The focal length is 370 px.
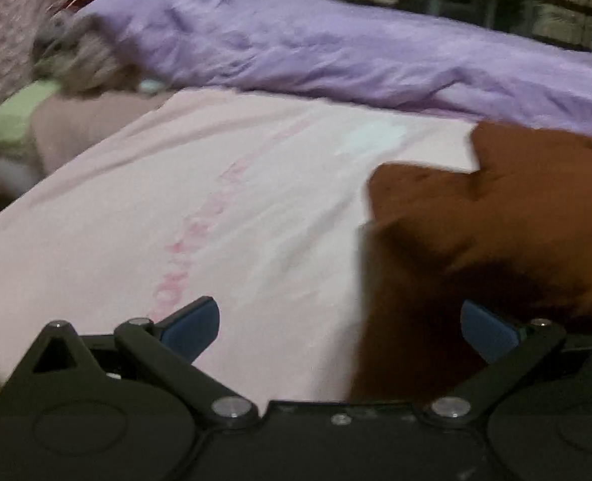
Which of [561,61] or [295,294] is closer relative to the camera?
[295,294]

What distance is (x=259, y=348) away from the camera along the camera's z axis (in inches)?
10.16

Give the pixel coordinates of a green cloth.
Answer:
(13,117)

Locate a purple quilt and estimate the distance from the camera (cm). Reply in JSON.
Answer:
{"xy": [334, 47], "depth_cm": 66.7}

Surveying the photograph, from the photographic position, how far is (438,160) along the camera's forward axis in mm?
472

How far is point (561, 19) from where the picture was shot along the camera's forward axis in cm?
170.0

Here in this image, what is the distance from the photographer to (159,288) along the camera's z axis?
299mm

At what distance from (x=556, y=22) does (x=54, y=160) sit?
2.787 meters

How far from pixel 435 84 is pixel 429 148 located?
0.632ft

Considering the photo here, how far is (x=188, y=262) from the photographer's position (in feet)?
1.060

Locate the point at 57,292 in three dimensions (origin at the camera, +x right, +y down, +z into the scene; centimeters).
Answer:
(-21.7, 5.1, 28.7)

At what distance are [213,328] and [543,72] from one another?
88.6cm

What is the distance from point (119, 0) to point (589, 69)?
1.191 m

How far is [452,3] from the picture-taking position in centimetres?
271.7

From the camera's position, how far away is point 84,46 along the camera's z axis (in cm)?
67.1

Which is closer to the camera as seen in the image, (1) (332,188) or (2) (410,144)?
(1) (332,188)

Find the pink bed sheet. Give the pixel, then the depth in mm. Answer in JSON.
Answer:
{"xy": [194, 203], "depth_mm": 395}

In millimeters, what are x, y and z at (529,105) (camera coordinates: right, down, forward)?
(438, -252, 575)

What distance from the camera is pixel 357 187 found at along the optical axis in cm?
42.4

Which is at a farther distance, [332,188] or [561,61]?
[561,61]

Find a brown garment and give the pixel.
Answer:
(530, 243)
